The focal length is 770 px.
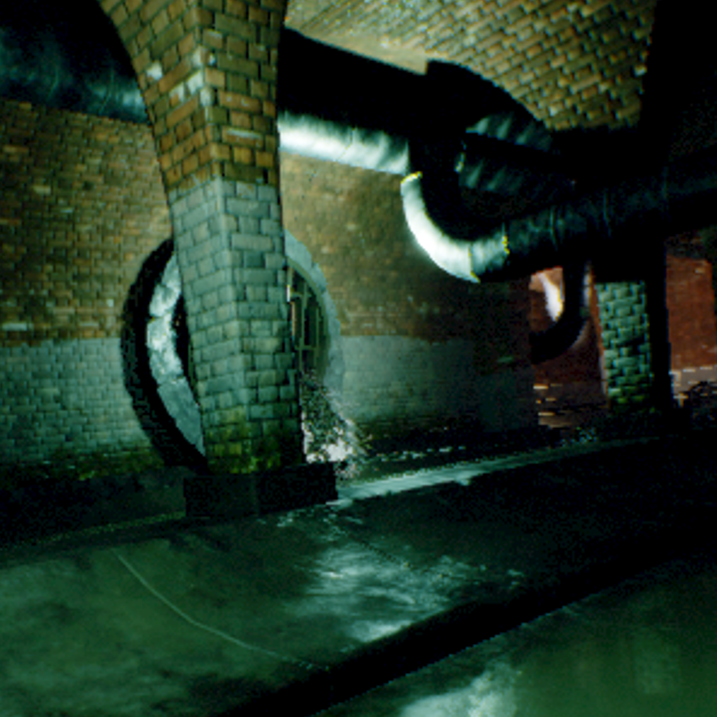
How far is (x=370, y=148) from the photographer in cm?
926

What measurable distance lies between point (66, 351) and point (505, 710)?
7.65 meters

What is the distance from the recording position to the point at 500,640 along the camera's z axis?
9.66 feet

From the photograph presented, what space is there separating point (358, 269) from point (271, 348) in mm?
8322

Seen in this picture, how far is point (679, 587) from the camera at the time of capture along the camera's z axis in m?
3.59

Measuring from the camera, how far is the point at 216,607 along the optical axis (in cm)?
295

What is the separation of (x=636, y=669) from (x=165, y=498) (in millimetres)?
7221

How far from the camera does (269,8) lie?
4604 mm

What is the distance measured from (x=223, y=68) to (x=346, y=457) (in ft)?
26.6

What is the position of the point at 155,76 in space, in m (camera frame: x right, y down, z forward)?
(-1.16, -1.53, 4.50)

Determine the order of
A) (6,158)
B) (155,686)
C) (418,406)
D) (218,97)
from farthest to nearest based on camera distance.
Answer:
(418,406)
(6,158)
(218,97)
(155,686)

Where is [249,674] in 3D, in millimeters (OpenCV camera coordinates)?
(-340, 1000, 2293)

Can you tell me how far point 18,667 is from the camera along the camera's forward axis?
2.29 m

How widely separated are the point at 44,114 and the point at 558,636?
289 inches

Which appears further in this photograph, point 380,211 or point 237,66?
point 380,211

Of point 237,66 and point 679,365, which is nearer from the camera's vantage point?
point 237,66

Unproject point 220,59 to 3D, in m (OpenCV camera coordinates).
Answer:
(-0.77, -1.54, 4.35)

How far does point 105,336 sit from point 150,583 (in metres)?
6.60

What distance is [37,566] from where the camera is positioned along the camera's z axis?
2902 mm

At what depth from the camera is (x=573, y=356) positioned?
2799 cm

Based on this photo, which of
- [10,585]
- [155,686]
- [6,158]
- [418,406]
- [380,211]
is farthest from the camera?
[418,406]

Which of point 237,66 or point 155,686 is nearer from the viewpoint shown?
point 155,686

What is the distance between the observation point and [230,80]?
14.4 ft
